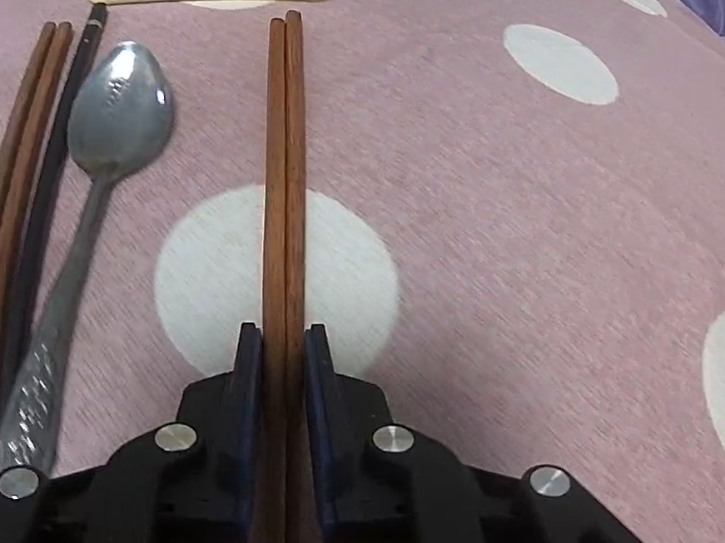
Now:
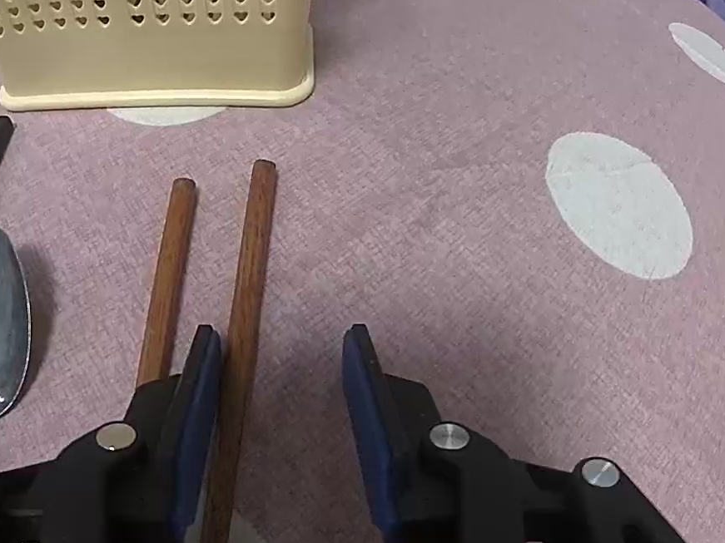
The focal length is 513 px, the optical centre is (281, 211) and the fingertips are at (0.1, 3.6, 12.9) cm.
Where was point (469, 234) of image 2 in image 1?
[457, 66]
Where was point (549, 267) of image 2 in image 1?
[513, 88]
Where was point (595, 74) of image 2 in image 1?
out of view
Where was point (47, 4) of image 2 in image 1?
out of view
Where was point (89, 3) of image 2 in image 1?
out of view
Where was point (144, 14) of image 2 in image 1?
out of view
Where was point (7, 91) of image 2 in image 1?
out of view
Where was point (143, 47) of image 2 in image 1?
out of view
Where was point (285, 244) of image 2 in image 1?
[337, 66]
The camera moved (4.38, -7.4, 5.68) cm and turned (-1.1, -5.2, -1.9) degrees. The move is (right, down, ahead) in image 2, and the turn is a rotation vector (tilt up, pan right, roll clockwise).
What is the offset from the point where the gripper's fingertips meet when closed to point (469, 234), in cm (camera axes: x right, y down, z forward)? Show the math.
In image 1: (457, 66)
Lens distortion: too large to triangulate
Depth ≈ 15.3 cm
Right of the camera ≈ 5.9 cm
Down from the camera ≈ 0.7 cm
From the fingertips = (right, down, depth) − fingertips = (5.9, 0.7, 15.3) − (0.1, 3.6, 12.9) = (5.8, -2.9, 2.4) cm
Between the fingers? no
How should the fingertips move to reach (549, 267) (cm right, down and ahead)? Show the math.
In image 1: (513, 88)
Lens distortion: too large to triangulate
Depth ≈ 14.4 cm
Right of the camera ≈ 8.4 cm
Down from the camera ≈ 1.8 cm
From the fingertips = (right, down, depth) − fingertips = (8.4, 1.8, 14.4) − (0.1, 3.6, 12.9) = (8.3, -1.8, 1.5) cm
Between the fingers? no
